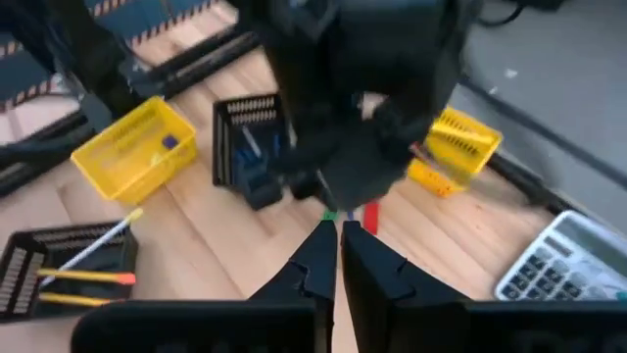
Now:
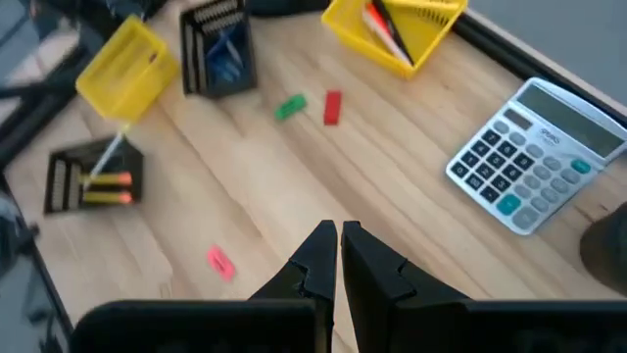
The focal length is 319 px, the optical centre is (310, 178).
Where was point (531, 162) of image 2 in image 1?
[579, 290]
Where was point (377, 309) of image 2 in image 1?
on the gripper
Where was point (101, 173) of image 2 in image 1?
[76, 266]
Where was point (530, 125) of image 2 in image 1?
[571, 253]
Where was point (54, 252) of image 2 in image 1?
out of view
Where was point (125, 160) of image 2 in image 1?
[125, 253]
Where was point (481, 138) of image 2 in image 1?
[527, 262]
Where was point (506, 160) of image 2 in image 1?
[555, 286]
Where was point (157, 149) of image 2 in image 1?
[157, 239]
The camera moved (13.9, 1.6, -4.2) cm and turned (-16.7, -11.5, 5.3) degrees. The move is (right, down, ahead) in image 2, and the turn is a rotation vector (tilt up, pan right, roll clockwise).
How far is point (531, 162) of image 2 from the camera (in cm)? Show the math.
In image 1: (579, 290)
Lens distortion: small
With the camera's turn undone = (579, 290) rotated by (16.7, 11.5, -5.3) degrees = (699, 174)
Parallax in x = 699 - 531 = 168 px
Pixels from centre = 699 - 310 = 389 px
Depth = (focal length * move right - pixels from centre * move ahead) / parallax = (319 * 13.9 - 389 * (-4.2)) / 168 = (4434.1 - (-1633.8)) / 168 = 6067.9 / 168 = 36.1 cm
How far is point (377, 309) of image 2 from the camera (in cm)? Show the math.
In image 1: it moves with the camera, so can't triangulate
Depth: about 6.7 cm
